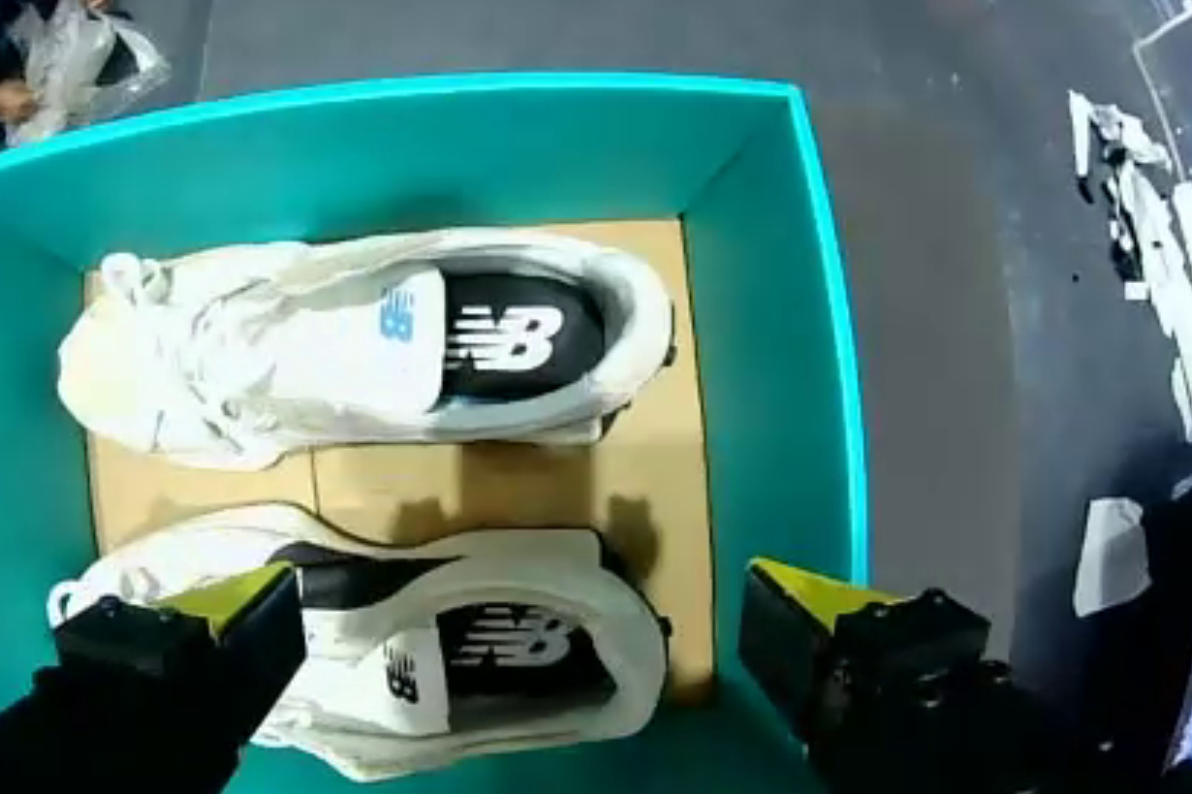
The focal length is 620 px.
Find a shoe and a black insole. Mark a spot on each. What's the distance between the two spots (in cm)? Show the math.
Shoe: pixel (239, 353), depth ≈ 26.4 cm
Black insole: pixel (524, 335), depth ≈ 26.2 cm
Gap across the image ≈ 13.1 cm
Depth gap = 26.4 − 26.2 = 0.2 cm
Total distance = √(gap across the image² + depth gap²) = √(13.1² + 0.2²) = 13.1 cm
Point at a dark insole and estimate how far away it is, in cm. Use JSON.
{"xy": [504, 650], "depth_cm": 26.0}
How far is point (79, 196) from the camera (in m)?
0.215
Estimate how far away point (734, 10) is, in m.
1.260
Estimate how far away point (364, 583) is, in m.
0.230
